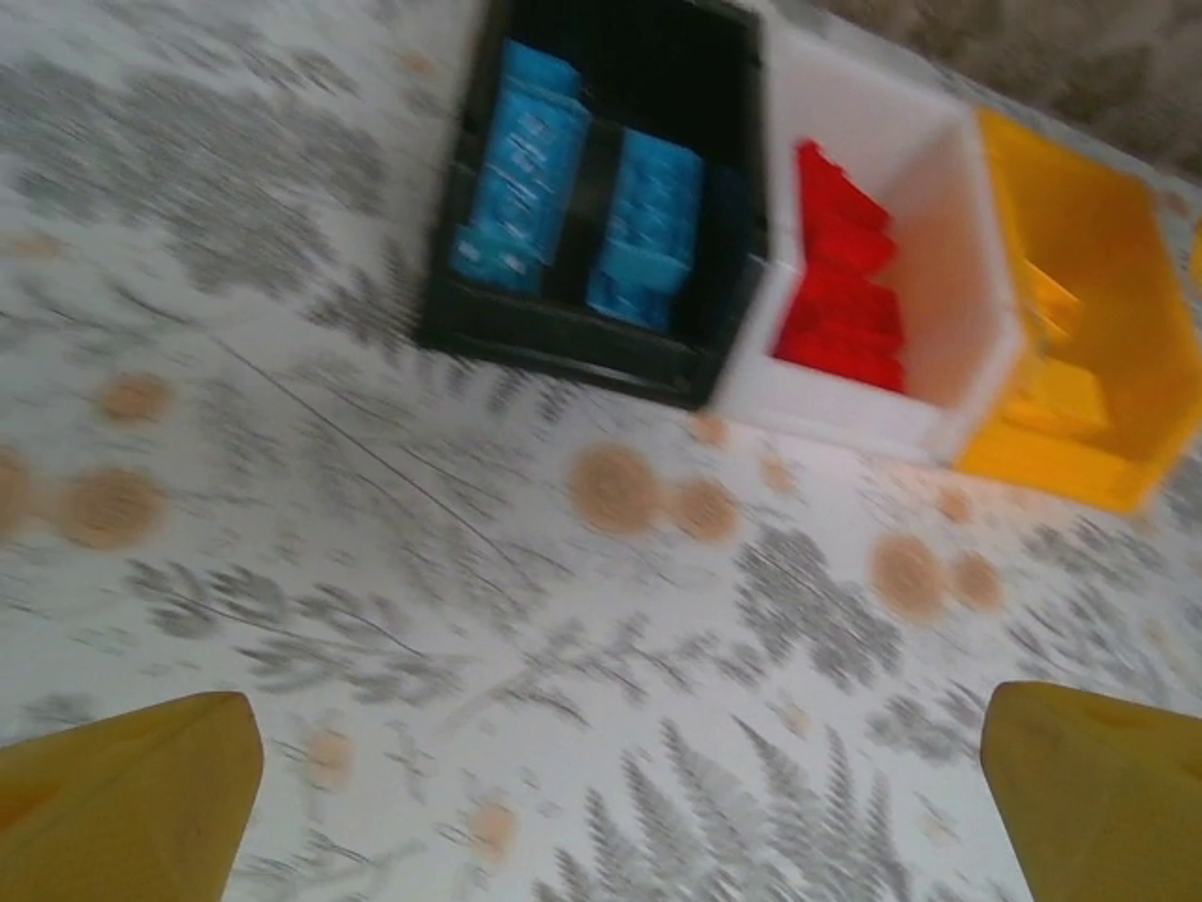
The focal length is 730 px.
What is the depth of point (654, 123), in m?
0.369
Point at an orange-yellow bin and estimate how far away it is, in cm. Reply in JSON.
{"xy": [1095, 414], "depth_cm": 38.0}
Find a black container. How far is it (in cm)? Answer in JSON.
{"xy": [669, 66], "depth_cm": 34.2}
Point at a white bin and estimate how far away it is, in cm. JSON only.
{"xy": [904, 139], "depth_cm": 37.5}
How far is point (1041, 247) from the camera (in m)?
0.435
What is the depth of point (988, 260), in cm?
32.1
